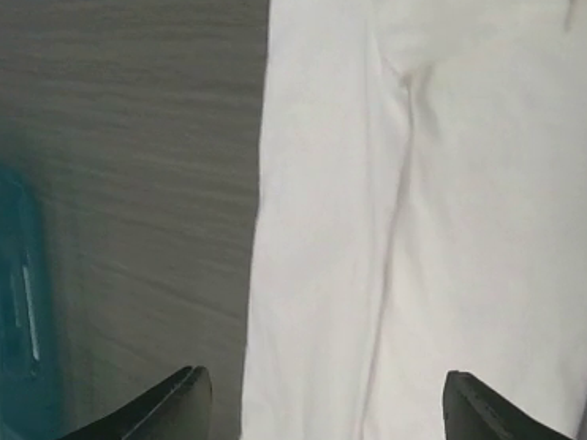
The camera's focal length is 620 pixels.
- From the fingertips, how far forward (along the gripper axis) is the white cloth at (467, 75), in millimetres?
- 198 mm.
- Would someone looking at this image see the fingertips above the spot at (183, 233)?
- No.
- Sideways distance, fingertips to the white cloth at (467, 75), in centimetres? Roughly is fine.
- 7 cm to the right.
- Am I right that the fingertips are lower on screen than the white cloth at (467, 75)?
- Yes.
